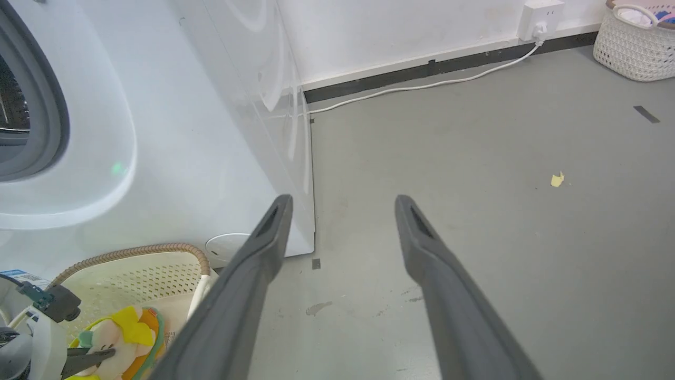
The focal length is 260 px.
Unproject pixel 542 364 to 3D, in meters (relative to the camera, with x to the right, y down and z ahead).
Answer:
(0.284, 0.243, 0.335)

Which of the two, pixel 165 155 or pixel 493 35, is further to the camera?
pixel 493 35

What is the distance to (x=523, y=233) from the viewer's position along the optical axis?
45.5cm

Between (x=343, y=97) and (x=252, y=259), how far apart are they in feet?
2.597

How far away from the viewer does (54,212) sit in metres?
0.348

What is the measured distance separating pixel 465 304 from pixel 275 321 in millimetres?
452

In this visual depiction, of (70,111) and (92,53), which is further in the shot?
(70,111)

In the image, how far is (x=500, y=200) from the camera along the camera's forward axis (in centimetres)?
50.3

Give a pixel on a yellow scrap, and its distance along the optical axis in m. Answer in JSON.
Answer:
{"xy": [557, 180], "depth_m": 0.505}

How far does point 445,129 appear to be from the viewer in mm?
646

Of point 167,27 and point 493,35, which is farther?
point 493,35

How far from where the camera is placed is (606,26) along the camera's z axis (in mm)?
635

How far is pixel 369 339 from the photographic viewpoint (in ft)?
1.320

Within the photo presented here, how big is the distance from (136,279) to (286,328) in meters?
0.279

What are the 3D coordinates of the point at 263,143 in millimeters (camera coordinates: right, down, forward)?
(-85, -53, 310)

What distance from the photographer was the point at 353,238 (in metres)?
0.515

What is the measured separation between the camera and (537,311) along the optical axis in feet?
1.238

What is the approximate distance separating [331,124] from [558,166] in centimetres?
54.4
